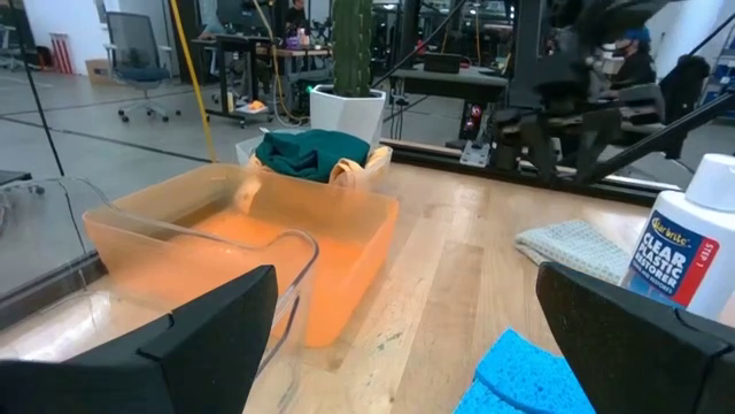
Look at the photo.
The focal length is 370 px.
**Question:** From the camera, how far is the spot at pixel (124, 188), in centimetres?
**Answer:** Around 224.8 centimetres.

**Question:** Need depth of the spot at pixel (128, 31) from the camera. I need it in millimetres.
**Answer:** Around 3309 millimetres.

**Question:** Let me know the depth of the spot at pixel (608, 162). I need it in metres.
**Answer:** Around 0.699 metres.

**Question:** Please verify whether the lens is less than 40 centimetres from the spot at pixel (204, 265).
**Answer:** Yes.

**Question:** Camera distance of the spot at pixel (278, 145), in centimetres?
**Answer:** Around 47.9 centimetres.

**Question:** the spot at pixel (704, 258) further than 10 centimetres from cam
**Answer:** Yes.

